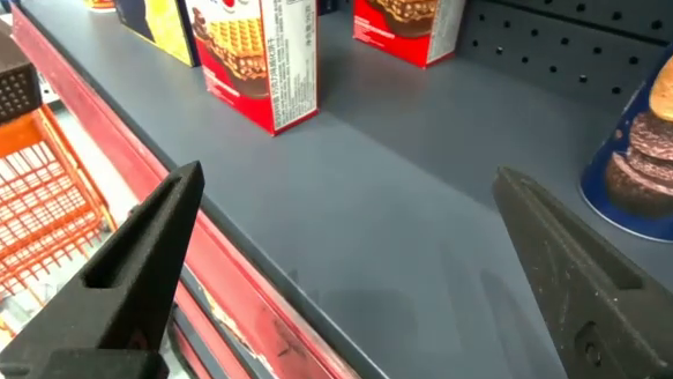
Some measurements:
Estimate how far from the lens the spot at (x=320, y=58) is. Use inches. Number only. 16.0
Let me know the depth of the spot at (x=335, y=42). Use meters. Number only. 0.434
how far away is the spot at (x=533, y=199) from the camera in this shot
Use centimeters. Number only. 10.5
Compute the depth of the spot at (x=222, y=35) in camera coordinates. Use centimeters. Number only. 28.9
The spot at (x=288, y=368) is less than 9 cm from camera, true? No.
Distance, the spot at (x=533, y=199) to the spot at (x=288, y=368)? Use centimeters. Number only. 17.3
